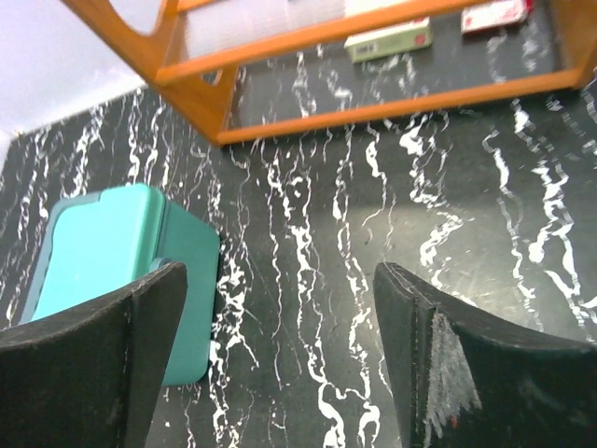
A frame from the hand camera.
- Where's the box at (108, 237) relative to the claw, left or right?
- Left!
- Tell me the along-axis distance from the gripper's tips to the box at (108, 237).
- I'd say 6.3 in.
